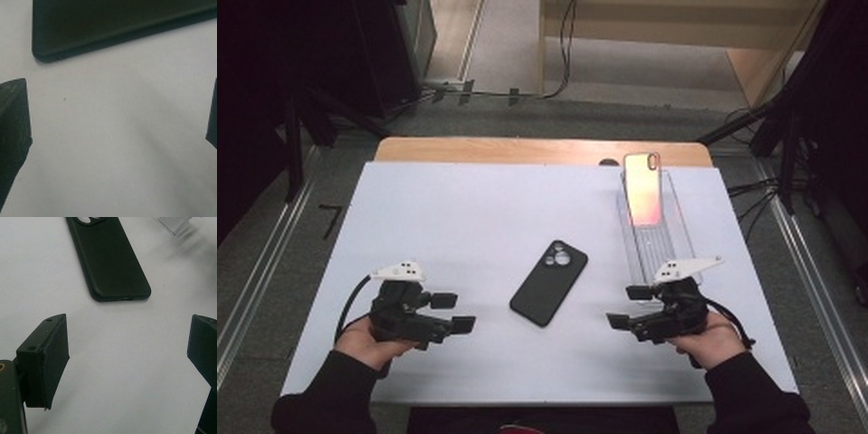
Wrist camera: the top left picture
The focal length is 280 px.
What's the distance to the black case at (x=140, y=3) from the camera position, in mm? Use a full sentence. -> The camera is separated from the black case at (x=140, y=3) by 203 millimeters.
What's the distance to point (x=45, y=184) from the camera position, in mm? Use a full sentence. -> The camera is separated from point (x=45, y=184) by 171 millimeters.
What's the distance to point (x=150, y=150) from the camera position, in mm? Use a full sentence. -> The camera is separated from point (x=150, y=150) by 164 millimeters.
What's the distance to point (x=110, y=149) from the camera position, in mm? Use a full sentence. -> The camera is separated from point (x=110, y=149) by 171 millimeters.
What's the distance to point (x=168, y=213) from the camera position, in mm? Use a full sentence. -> The camera is separated from point (x=168, y=213) by 147 millimeters.
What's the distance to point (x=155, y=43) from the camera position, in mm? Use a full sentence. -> The camera is separated from point (x=155, y=43) by 196 millimeters.
